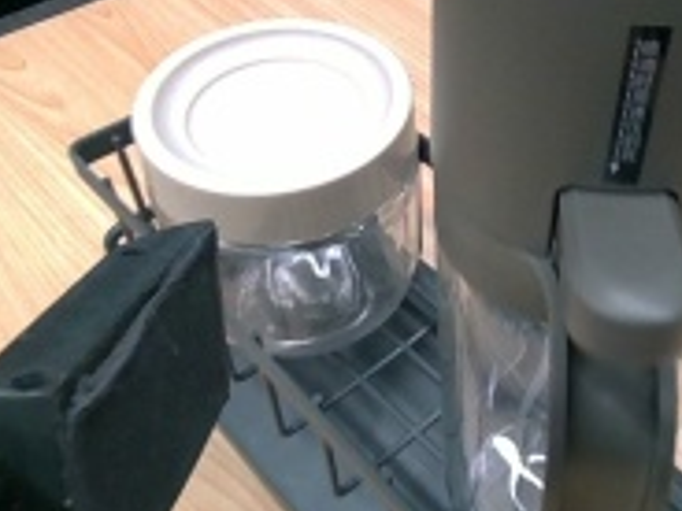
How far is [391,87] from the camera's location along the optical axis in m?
0.23

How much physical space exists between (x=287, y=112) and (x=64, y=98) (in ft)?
0.87

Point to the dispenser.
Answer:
(639,42)

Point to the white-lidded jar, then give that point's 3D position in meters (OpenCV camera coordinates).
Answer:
[279,179], at (-0.015, -0.020, 0.209)

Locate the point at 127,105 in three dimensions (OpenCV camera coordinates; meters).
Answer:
(-0.114, -0.082, 0.453)

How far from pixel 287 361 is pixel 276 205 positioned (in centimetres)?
10.5

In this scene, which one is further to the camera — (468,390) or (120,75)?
(120,75)

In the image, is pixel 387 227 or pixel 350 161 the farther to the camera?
pixel 387 227

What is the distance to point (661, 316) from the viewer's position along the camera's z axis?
93mm

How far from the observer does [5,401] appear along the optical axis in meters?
0.07

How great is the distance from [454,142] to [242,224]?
0.10 meters

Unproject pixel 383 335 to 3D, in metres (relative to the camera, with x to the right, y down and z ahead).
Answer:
(0.016, 0.028, 0.291)

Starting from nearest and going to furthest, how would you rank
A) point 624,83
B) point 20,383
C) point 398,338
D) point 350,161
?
1. point 20,383
2. point 624,83
3. point 350,161
4. point 398,338

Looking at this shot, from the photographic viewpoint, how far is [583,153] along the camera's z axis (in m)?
0.11

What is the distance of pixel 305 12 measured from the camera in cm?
50.3

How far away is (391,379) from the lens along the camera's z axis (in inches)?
11.15

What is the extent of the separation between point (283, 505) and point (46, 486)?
0.23 m

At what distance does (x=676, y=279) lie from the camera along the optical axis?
0.10 meters

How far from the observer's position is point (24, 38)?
50.2 centimetres
